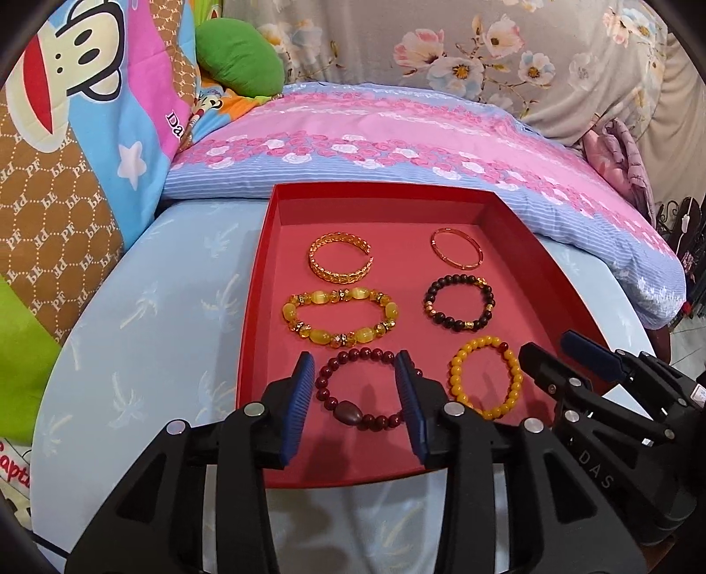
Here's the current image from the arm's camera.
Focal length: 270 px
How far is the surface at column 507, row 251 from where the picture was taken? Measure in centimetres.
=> 25.3
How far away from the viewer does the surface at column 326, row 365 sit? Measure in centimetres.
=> 17.1
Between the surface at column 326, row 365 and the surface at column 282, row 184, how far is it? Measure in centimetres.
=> 17.0
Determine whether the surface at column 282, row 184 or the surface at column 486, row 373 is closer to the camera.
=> surface at column 486, row 373
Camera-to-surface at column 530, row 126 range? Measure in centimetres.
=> 80.0
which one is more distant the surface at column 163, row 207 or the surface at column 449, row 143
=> surface at column 449, row 143
